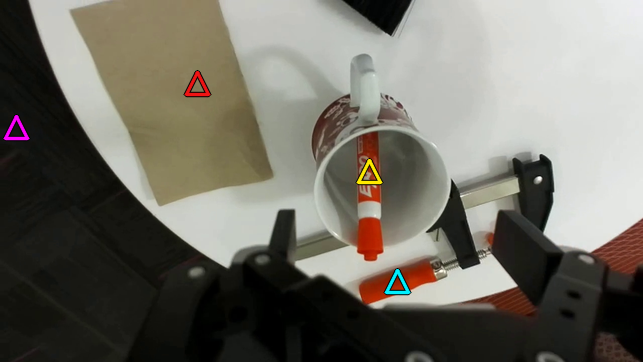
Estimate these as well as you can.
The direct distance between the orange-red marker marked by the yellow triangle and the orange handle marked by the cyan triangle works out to 16.9 cm.
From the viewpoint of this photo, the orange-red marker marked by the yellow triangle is 26.6 cm away.
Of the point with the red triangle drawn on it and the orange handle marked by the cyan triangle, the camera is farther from the orange handle marked by the cyan triangle.
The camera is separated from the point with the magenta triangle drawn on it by 105.6 cm.
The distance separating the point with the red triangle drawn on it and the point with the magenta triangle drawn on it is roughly 109.3 cm.
